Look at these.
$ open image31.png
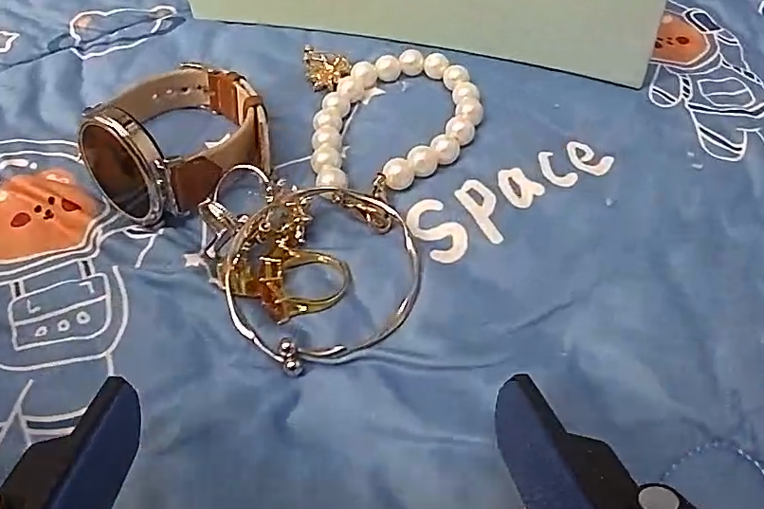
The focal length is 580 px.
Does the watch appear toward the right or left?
left
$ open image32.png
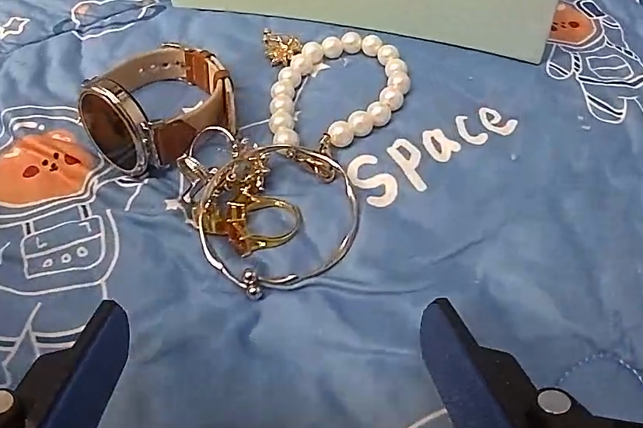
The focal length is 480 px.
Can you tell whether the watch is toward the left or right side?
left
